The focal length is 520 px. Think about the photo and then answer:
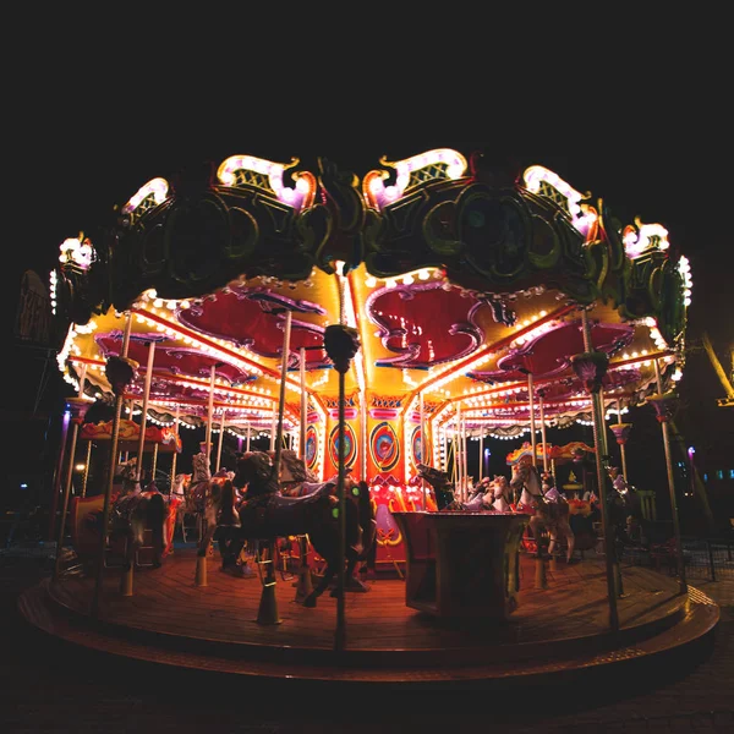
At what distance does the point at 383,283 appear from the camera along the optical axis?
18.8 feet

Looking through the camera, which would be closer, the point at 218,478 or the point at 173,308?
the point at 173,308

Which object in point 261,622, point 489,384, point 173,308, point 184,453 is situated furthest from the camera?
point 184,453

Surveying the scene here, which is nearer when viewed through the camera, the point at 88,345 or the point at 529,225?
the point at 529,225

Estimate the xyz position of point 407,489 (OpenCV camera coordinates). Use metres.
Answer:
(0.65, 1.96, 8.34)

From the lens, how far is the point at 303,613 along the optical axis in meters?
4.94

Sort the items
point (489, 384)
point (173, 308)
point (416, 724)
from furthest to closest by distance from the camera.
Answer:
point (489, 384) > point (173, 308) > point (416, 724)

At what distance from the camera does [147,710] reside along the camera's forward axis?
10.6 feet

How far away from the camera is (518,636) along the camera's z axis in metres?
4.06

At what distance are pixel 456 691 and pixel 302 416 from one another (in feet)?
11.5

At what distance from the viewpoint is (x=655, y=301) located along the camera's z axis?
560 centimetres

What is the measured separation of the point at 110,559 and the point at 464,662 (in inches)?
303

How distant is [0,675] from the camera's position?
153 inches

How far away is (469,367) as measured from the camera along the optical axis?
8.53 m

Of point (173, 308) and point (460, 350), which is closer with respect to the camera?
point (173, 308)

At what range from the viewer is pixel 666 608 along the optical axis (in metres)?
5.18

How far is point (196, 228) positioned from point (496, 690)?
4295 millimetres

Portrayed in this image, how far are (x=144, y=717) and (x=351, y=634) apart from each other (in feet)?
5.06

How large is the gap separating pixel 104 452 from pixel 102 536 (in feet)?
58.7

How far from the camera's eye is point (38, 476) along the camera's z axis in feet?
65.4

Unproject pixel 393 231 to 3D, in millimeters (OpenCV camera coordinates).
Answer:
(228, -1171, 4527)

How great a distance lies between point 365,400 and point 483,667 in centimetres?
525

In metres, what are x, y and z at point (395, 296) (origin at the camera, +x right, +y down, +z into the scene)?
(0.34, -0.83, 6.17)
